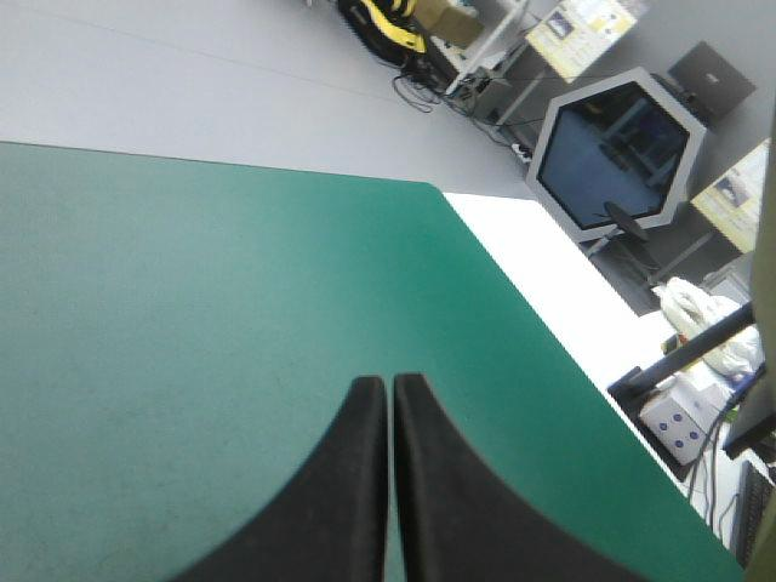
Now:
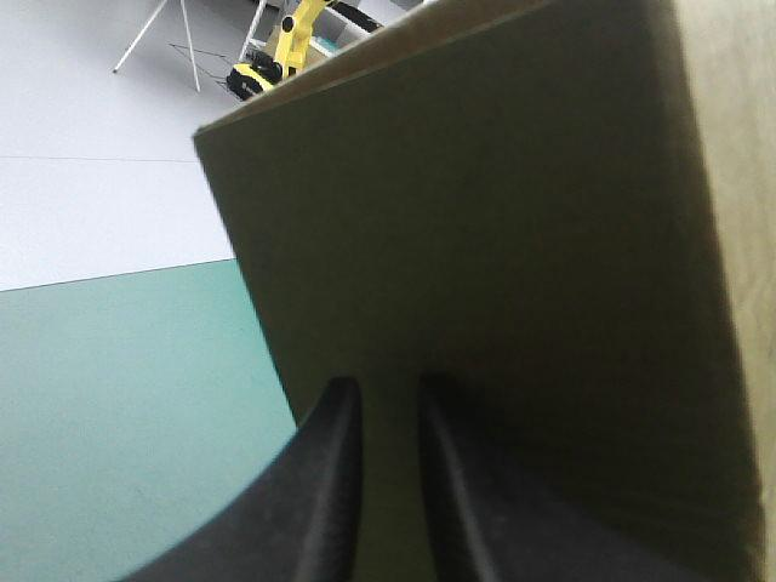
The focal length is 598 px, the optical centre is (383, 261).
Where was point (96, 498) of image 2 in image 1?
[245, 386]
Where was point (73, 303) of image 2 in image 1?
[226, 196]
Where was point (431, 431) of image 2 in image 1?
on the gripper
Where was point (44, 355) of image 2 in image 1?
[202, 240]
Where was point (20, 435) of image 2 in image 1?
[182, 311]
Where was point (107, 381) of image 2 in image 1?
[254, 278]
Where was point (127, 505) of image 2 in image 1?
[271, 399]
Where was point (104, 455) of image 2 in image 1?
[252, 347]
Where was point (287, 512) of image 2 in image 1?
on the gripper
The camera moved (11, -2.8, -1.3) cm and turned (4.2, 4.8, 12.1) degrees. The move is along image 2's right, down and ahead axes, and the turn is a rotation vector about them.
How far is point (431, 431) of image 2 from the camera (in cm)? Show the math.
Same point in image 1: it moves with the camera, so can't triangulate
Depth by eye ≈ 9.6 cm
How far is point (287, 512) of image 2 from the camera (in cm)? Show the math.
Same point in image 1: it moves with the camera, so can't triangulate
Depth by eye ≈ 7.2 cm
